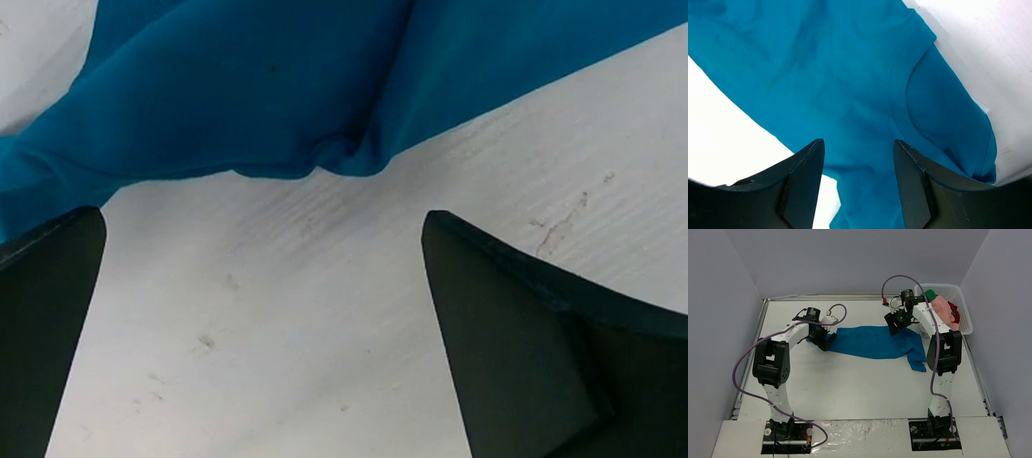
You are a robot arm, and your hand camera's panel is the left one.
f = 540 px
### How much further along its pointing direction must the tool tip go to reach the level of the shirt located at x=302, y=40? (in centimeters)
2.5 cm

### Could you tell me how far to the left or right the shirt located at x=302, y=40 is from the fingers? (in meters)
right: 0.010 m

